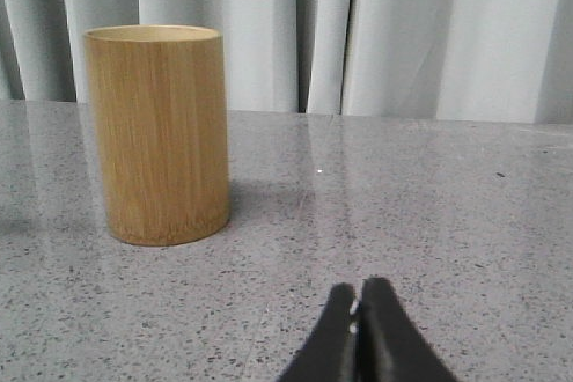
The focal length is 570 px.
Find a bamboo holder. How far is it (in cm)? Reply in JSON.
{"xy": [160, 133], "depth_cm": 33.6}
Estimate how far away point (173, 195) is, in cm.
35.3
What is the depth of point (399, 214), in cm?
42.3
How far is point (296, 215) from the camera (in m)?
0.413
